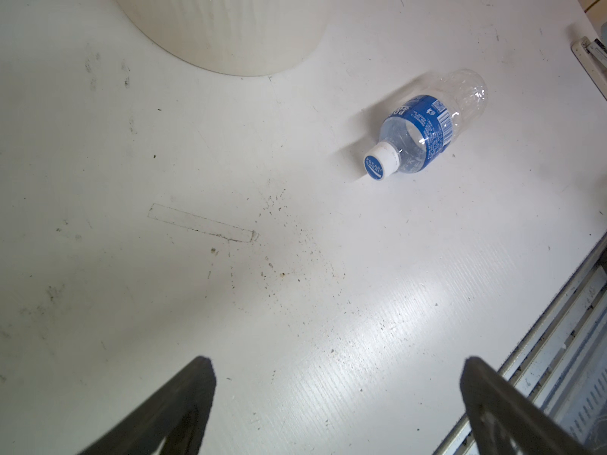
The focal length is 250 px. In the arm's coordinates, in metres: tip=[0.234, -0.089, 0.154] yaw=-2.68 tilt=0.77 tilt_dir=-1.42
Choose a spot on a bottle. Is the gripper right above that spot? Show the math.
Bottle: pixel (426, 124)
Where the gripper would land: (289, 331)
Offset right in the image ≈ 0.113 m
Offset up in the image ≈ 0.175 m
Image right, in the arm's axes = (cos(yaw), sin(yaw)) = (cos(-2.68), sin(-2.68)) = (-0.895, -0.445)
Image up, in the arm's axes = (-sin(yaw), cos(yaw)) = (0.445, -0.895)
Move = offset right × image right + offset up × image up = 0.113 × (-0.895, -0.445) + 0.175 × (0.445, -0.895) = (-0.023, -0.207) m
Target = tip + move = (0.234, -0.089) + (-0.023, -0.207) = (0.211, -0.296) m
Length of the move = √((-0.023)² + (-0.207)²) = 0.208 m
Lined up (within 0.02 m)? 0.208 ≥ 0.02, so no
